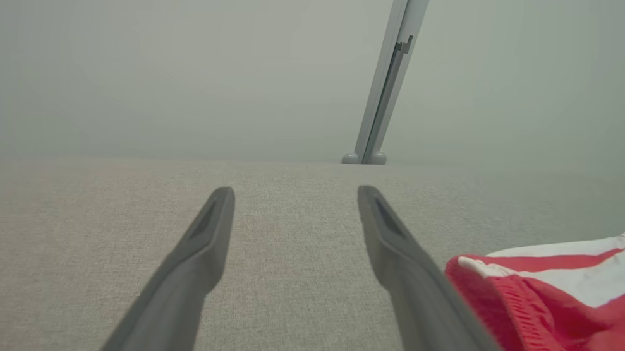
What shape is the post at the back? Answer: Long, straight and narrow
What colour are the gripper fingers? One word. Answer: Grey
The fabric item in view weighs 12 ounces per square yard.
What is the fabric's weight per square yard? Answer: 12 ounces
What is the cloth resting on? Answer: The cloth is on the flat, textured surface.
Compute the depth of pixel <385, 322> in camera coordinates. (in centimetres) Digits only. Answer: 20.4
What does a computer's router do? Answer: A router passes data between networks, such as a home network and the internet.
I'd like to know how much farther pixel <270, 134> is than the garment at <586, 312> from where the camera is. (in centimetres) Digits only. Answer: 44.7
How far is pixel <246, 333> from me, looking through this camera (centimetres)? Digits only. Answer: 18.3
